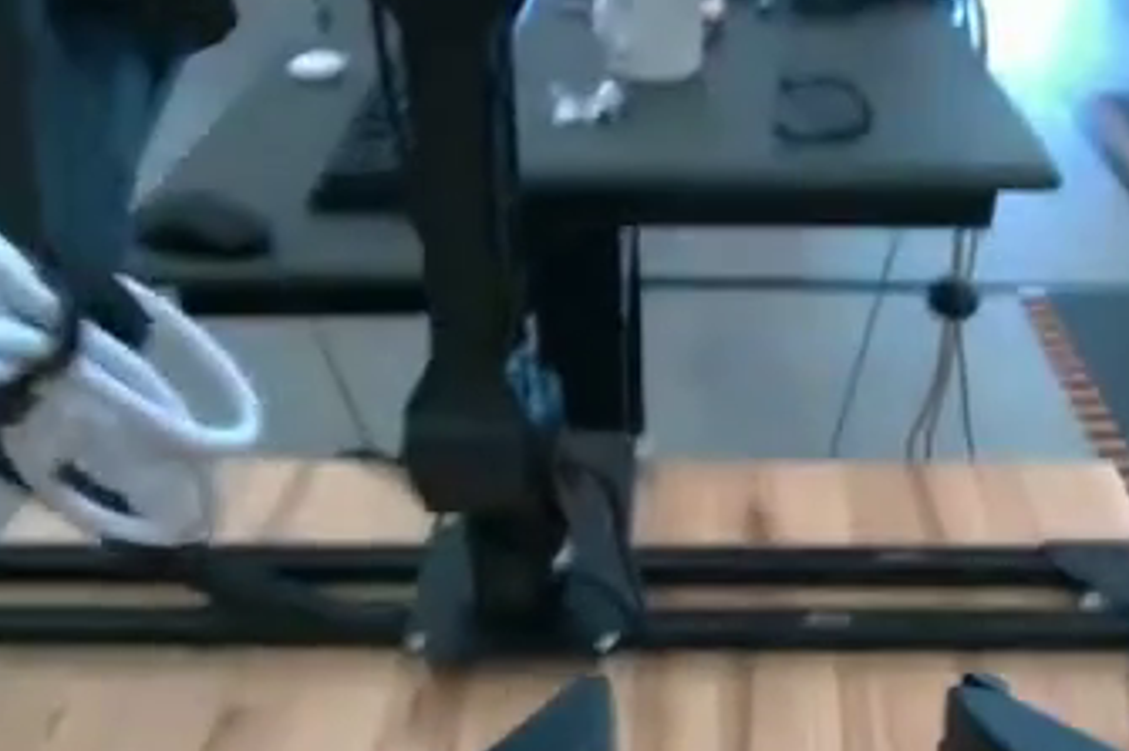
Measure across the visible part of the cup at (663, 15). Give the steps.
Real size ≈ 9.8 cm
Edges: (594, 15), (702, 15)
Size in the image = 702 − 594 = 108 px
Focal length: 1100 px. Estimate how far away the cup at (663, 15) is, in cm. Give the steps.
Depth = focal length × real size ÷ size in the image = 1100 × 9.8 ÷ 108 = 99.8 cm
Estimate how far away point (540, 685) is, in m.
0.63
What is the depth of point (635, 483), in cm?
77.2
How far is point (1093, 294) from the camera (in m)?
2.90
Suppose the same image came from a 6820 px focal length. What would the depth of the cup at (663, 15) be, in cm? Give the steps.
Depth = focal length × real size ÷ size in the image = 6820 × 9.8 ÷ 108 = 618.9 cm
